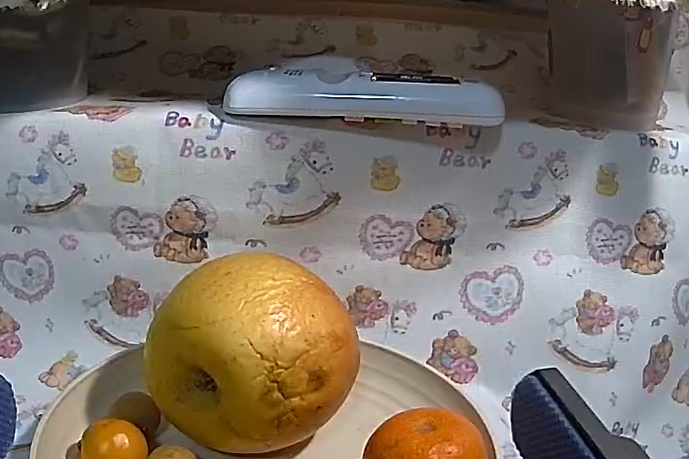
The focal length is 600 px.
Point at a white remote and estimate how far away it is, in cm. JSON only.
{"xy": [315, 85], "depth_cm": 28.8}
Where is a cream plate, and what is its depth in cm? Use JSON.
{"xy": [391, 383], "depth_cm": 29.0}
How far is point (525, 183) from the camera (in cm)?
29.9
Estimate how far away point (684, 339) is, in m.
0.294
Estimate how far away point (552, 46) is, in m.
0.327
